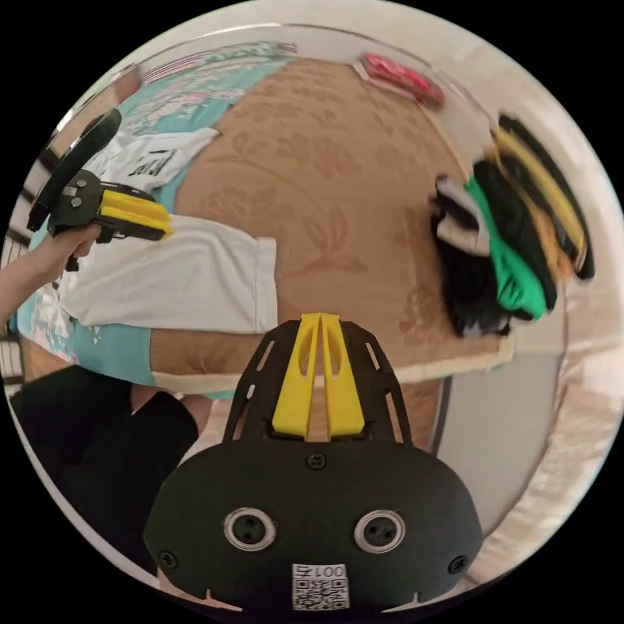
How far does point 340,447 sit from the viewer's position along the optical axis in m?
0.05
